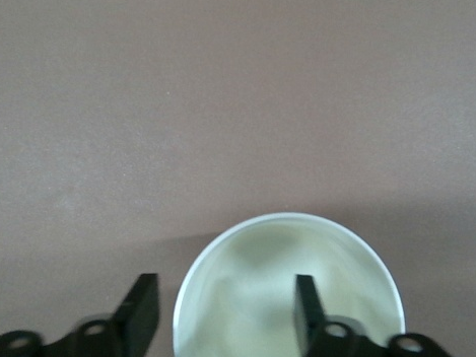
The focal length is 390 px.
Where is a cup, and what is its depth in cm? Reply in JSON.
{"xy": [236, 348], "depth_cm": 18.7}
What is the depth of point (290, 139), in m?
0.218
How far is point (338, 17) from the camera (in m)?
0.226
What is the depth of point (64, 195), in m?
0.212
